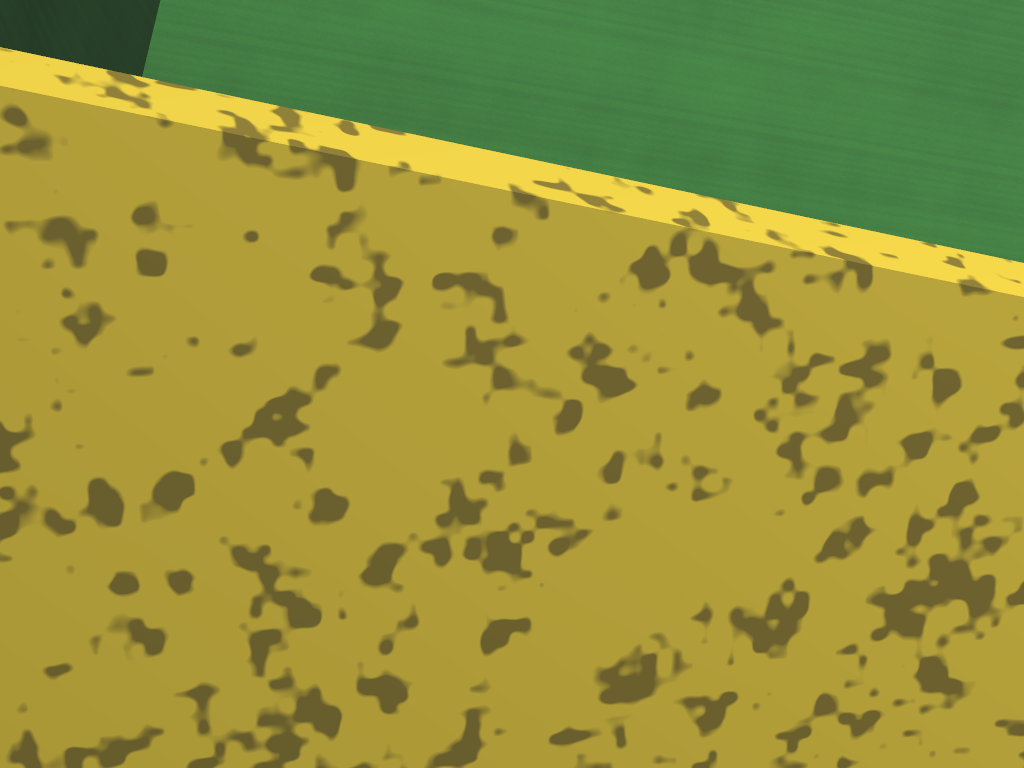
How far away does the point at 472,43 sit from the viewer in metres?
0.790

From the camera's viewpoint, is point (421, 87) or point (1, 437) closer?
point (1, 437)

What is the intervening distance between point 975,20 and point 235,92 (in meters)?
0.253

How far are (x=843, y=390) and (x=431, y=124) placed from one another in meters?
0.334

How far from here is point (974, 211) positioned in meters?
0.882

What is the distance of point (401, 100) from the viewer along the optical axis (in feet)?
2.598

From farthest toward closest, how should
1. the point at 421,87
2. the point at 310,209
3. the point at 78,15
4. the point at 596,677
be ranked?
the point at 78,15
the point at 421,87
the point at 596,677
the point at 310,209

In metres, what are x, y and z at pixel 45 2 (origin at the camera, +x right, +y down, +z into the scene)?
(-0.165, -0.135, 0.892)

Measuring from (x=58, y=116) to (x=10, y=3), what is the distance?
532 millimetres

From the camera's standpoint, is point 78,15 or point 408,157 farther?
point 78,15

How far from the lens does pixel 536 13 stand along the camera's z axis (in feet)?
2.600

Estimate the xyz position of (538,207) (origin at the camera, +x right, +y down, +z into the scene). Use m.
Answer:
(0.005, -0.032, 0.459)

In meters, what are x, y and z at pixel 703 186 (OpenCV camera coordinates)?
(0.064, -0.066, 0.842)

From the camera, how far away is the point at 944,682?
52.5 centimetres

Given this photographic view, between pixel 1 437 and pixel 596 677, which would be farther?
pixel 596 677

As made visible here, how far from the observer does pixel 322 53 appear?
77.6cm

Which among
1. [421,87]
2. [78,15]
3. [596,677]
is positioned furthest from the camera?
[78,15]

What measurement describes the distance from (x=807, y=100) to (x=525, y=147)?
0.325 ft

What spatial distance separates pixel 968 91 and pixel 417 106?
0.196 meters

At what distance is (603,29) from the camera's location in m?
0.803

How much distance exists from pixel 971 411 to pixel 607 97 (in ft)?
1.112

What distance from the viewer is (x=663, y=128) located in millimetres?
827

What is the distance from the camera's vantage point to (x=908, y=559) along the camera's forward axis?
50.9cm
